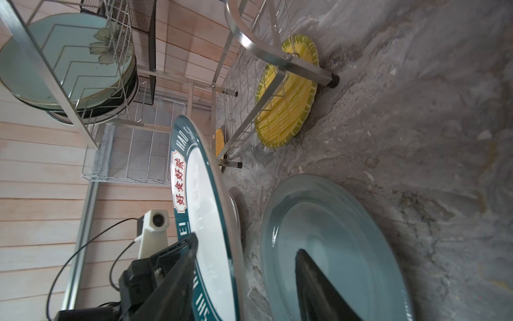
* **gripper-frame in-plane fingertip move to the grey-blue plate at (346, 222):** right 11.2 cm, down 5.7 cm
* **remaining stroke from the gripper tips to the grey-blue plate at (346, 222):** 7.9 cm
